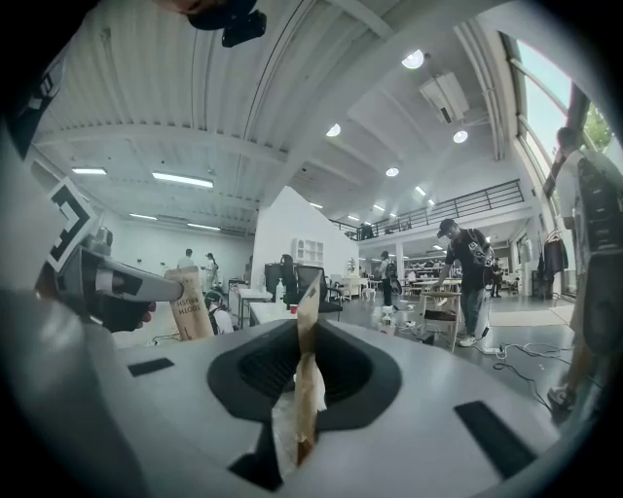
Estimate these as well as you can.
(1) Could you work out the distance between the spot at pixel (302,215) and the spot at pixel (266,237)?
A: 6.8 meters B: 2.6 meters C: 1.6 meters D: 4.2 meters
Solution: C
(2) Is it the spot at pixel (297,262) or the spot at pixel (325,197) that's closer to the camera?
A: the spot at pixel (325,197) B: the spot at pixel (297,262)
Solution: B
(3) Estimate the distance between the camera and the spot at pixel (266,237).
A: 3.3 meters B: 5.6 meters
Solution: A
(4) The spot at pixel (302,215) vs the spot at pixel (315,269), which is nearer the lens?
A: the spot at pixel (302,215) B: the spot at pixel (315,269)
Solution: B
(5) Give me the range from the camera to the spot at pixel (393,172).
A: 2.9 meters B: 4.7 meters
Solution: B
